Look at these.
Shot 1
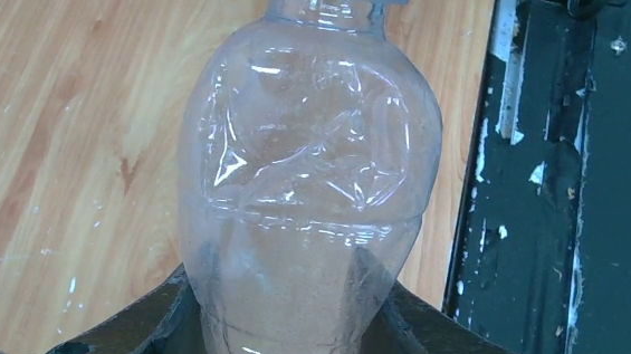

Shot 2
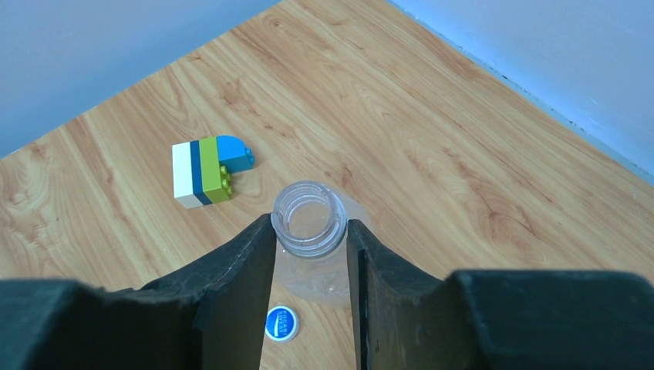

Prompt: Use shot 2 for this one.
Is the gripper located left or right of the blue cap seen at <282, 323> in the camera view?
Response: right

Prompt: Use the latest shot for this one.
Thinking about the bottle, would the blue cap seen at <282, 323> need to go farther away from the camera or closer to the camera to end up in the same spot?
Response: closer

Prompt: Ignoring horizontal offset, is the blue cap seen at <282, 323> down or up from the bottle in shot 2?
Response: down

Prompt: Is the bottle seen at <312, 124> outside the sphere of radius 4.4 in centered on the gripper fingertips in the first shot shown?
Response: nope

